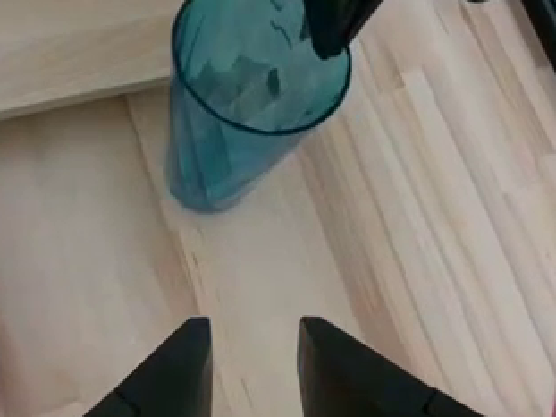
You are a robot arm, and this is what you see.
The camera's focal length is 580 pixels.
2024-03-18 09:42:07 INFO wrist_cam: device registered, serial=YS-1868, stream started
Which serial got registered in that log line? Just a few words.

Serial YS-1868

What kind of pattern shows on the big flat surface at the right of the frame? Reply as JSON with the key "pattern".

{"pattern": "wood grain in strips"}

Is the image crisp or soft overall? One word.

Soft

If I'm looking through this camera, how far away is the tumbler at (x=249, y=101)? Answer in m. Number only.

0.352

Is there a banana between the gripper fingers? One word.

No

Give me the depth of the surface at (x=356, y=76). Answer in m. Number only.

0.498

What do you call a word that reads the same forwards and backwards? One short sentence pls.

It's called a palindrome.

